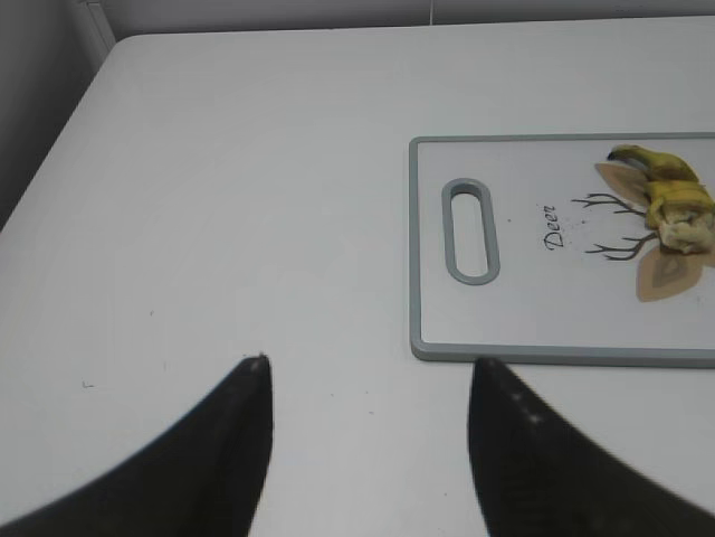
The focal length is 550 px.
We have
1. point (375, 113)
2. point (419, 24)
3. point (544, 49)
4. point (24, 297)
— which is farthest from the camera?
point (419, 24)

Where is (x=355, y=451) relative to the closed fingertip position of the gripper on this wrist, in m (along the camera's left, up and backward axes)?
(0.005, -0.090, -0.218)

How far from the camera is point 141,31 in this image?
0.69 metres

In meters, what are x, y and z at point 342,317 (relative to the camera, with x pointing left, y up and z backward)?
(0.013, -0.048, -0.402)

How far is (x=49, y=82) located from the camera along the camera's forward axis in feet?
2.03

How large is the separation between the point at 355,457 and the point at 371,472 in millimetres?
13

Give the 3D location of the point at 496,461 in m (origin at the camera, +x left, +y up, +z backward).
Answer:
(-0.024, -0.038, -0.099)

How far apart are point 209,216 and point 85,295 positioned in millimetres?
115

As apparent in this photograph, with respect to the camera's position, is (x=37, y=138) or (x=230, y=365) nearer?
(x=230, y=365)

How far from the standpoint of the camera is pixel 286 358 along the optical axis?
1.255 ft

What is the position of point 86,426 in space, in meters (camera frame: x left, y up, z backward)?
(0.178, -0.114, -0.361)

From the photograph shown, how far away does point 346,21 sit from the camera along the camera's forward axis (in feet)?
2.21

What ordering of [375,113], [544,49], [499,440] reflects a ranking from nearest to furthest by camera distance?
[499,440] → [375,113] → [544,49]

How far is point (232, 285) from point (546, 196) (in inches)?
10.55

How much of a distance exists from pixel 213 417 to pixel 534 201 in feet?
1.35

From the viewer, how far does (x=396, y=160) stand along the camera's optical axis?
0.51 m

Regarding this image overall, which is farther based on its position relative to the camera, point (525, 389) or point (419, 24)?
point (419, 24)

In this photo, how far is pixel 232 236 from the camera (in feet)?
1.51

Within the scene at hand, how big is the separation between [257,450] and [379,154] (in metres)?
0.43

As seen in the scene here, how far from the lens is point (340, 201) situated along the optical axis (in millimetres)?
478

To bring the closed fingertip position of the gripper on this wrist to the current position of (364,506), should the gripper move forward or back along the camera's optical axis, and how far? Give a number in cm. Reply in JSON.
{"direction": "forward", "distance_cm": 19.8}

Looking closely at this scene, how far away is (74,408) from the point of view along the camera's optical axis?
370 millimetres

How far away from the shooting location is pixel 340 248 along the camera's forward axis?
1.454 ft

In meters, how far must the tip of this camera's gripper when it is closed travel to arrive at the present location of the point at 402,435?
0.24

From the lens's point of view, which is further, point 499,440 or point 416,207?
point 416,207

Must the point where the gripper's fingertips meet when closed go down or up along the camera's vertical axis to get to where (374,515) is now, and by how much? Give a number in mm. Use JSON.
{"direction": "down", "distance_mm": 117}

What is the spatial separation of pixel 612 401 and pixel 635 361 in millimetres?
35
